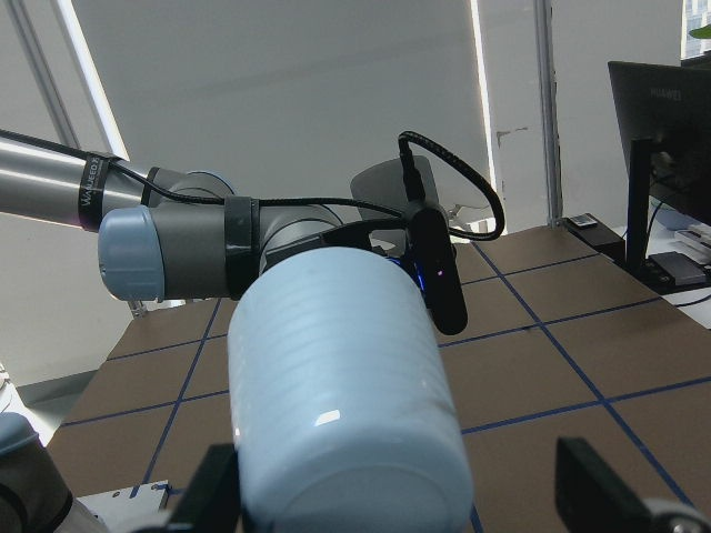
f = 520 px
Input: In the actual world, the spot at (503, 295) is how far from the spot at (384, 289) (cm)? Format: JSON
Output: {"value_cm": 99.7}
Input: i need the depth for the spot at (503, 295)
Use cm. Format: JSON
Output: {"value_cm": 112.1}
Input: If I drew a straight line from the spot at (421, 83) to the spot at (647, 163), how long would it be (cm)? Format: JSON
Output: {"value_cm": 126.0}
